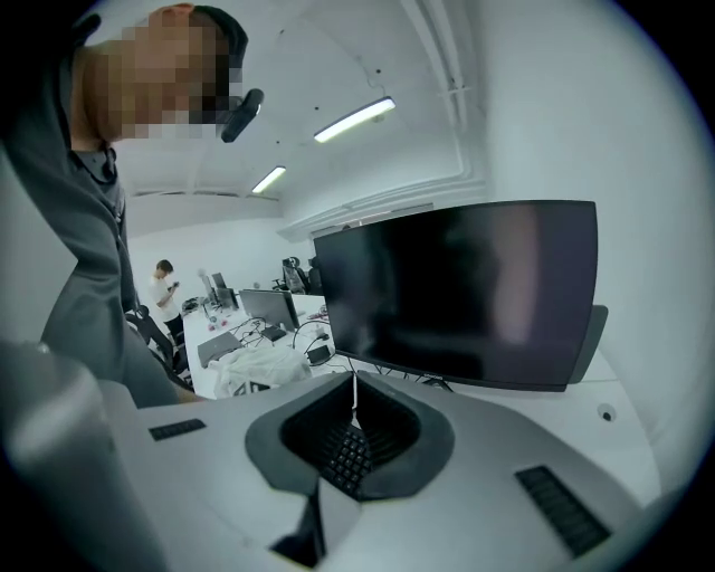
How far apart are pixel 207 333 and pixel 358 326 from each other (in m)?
1.393

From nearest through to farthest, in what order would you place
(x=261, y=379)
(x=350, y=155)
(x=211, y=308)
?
(x=261, y=379), (x=211, y=308), (x=350, y=155)

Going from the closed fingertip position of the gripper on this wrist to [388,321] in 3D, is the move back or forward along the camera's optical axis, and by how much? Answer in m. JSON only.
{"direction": "forward", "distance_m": 0.276}

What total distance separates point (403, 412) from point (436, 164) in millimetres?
3098

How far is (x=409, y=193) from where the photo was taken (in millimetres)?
2623

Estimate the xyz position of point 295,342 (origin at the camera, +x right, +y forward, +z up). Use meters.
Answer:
(-0.324, 0.822, -0.278)

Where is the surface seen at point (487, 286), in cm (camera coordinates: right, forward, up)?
(22.4, 25.0, 0.4)

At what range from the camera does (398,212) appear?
10.010 ft

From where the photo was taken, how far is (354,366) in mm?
589

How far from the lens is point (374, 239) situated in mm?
351

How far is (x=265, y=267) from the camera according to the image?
384.4 centimetres

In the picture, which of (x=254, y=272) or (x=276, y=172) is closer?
(x=276, y=172)

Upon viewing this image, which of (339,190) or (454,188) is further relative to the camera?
(339,190)

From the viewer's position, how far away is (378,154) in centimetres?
248.5

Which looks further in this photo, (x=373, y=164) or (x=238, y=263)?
(x=238, y=263)

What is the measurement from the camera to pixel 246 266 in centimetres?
352.0

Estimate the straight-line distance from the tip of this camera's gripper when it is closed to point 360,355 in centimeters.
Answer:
38.6

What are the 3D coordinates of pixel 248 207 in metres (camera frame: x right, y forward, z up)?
(-2.707, 3.510, 2.020)

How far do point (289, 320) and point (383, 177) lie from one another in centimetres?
284.3

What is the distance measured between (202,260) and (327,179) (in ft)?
10.414

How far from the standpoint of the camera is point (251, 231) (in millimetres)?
3598

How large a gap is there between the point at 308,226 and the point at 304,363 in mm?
3986

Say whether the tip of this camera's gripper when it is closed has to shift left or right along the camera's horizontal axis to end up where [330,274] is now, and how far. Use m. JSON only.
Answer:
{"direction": "left", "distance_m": 0.068}

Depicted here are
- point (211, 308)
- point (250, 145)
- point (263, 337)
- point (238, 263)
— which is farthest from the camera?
point (238, 263)

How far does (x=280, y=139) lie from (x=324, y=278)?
314.2 cm

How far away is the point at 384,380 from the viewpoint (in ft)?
0.290

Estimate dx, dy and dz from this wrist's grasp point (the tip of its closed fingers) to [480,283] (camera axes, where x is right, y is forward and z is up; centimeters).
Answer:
(22.0, 14.9, 6.3)
